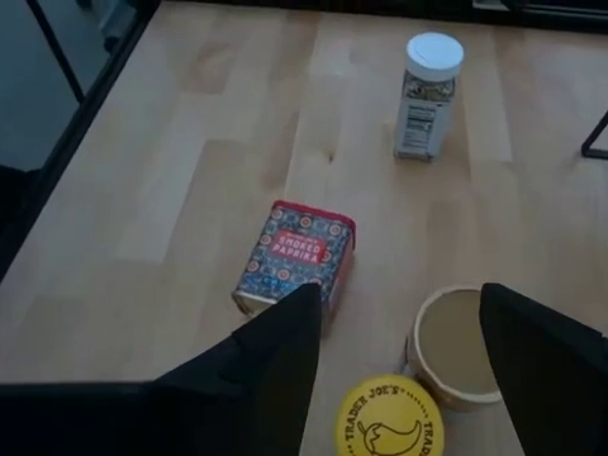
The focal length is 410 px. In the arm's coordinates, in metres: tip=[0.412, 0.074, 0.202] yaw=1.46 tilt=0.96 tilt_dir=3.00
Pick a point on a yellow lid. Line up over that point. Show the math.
Yellow lid: pixel (390, 422)
Going straight down, the gripper lands at: (376, 387)
Offset right in the image ~ 0.006 m
Offset up in the image ~ -0.014 m
Image right, in the arm's axes = (cos(yaw), sin(yaw)) = (cos(1.46), sin(1.46)) = (0.111, 0.994)
Image up, in the arm's axes = (-sin(yaw), cos(yaw)) = (-0.994, 0.111)
Move = offset right * image right + offset up * image up = 0.006 * (0.111, 0.994) + (-0.014) * (-0.994, 0.111) = (0.015, 0.004) m
Goal = tip + move = (0.412, 0.074) + (0.015, 0.004) = (0.427, 0.078) m
Distance to move = sqrt(0.015**2 + 0.004**2) = 0.016 m
Already lined up (within 0.02 m)? 0.016 < 0.02, so yes
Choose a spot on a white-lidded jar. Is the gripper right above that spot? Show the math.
White-lidded jar: pixel (436, 52)
Going straight down, the gripper lands at: (376, 387)
Offset right in the image ~ 0.050 m
Offset up in the image ~ 0.245 m
Image right, in the arm's axes = (cos(yaw), sin(yaw)) = (cos(1.46), sin(1.46)) = (0.111, 0.994)
Image up, in the arm's axes = (-sin(yaw), cos(yaw)) = (-0.994, 0.111)
Move = offset right * image right + offset up * image up = 0.050 * (0.111, 0.994) + 0.245 * (-0.994, 0.111) = (-0.238, 0.077) m
Goal = tip + move = (0.412, 0.074) + (-0.238, 0.077) = (0.174, 0.151) m
Distance to move = sqrt((-0.238)**2 + 0.077**2) = 0.250 m
Lined up (within 0.02 m)? 0.250 >= 0.02, so no
